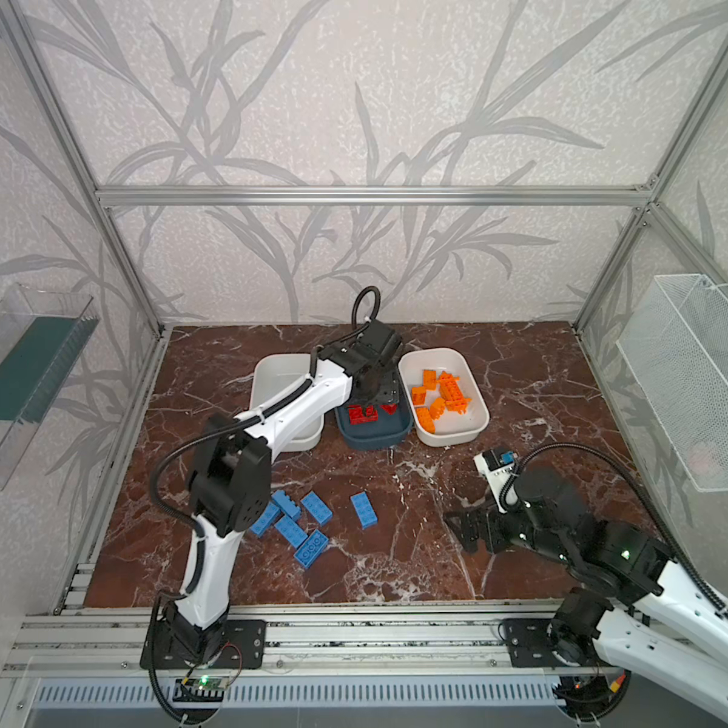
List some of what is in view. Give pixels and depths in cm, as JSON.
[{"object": "orange lego chassis plate", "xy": [451, 392], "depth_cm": 103.5}, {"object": "blue brick upside down", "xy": [309, 551], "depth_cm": 83.5}, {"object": "green circuit board", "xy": [204, 687], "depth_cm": 72.0}]
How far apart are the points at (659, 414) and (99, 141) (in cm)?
118.6
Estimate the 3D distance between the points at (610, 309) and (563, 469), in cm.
46.9
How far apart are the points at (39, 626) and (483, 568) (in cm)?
79.9
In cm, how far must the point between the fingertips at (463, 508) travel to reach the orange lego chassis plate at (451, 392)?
33.7
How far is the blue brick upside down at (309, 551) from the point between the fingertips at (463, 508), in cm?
30.0
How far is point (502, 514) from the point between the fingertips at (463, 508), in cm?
10.4
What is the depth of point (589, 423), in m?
1.036
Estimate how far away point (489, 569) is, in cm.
82.9
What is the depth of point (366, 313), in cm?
124.9
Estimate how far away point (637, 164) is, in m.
0.929
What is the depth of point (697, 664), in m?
0.559
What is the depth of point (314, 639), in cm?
76.6
